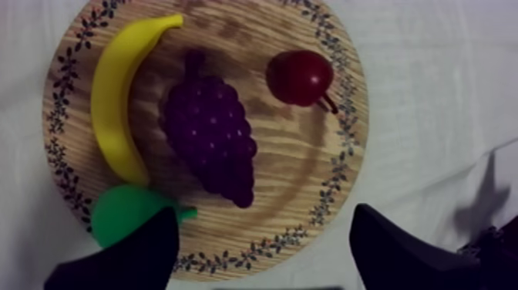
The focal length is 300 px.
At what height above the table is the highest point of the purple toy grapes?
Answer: 55 mm
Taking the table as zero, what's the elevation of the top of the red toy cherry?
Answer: 51 mm
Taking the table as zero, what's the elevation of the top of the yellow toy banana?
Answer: 40 mm
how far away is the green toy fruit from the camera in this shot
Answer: 207 mm
